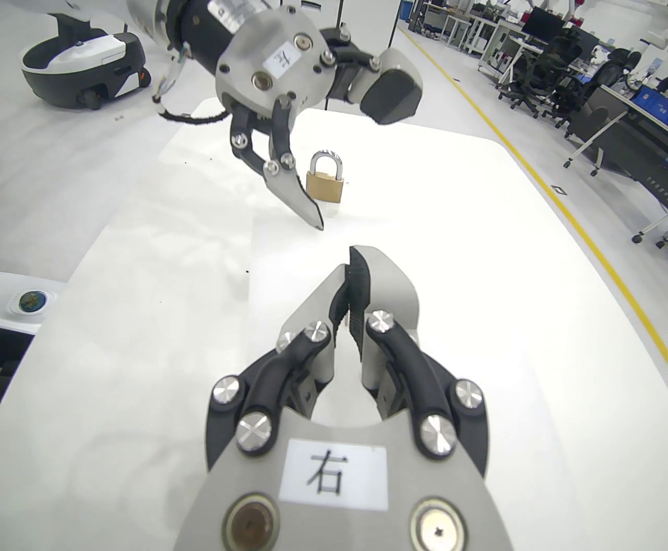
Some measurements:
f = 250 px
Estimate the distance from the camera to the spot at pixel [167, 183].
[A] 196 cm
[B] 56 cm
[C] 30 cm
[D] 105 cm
[C] 30 cm
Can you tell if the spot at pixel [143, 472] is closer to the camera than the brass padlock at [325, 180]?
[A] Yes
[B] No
[A] Yes
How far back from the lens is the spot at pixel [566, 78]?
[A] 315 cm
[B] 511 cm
[A] 315 cm
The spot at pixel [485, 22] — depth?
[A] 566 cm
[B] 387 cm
[B] 387 cm
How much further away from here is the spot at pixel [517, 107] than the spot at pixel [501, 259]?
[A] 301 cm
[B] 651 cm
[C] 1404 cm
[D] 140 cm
[A] 301 cm
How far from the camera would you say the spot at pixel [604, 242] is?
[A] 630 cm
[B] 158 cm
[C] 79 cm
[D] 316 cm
[B] 158 cm
